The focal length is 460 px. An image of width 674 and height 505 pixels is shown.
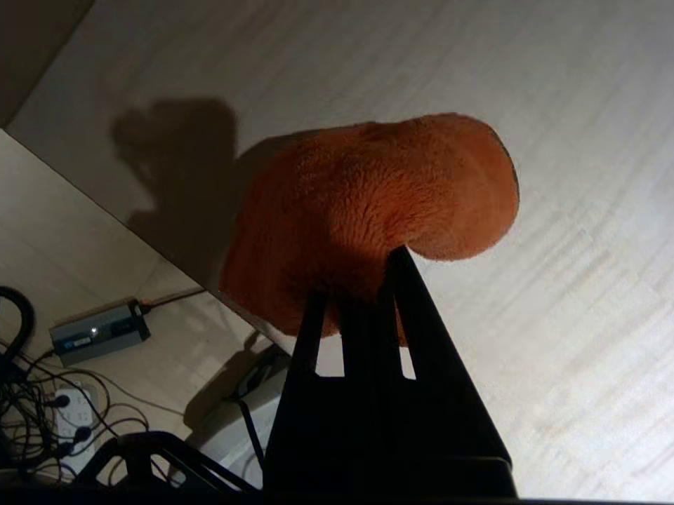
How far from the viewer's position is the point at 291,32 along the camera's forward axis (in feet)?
0.98

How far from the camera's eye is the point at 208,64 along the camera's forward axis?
0.984 feet

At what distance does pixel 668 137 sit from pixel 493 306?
0.540 ft

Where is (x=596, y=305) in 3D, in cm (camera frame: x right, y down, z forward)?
(18.6, 3.8, 33.1)

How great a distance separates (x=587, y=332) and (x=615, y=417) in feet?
0.23

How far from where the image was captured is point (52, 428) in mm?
1142

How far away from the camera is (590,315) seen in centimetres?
33.2

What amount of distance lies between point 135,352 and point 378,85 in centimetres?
106.2

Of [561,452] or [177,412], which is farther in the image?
[177,412]

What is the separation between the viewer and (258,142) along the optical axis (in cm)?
30.7

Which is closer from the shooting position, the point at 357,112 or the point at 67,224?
the point at 357,112

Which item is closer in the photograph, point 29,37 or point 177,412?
point 29,37

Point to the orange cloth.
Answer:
(375, 203)

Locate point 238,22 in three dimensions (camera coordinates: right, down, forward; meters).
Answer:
(-0.065, -0.151, 0.297)

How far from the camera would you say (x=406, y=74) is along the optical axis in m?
0.30

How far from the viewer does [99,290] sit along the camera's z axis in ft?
3.63

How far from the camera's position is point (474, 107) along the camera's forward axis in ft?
1.01

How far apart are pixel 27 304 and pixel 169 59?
42.77 inches
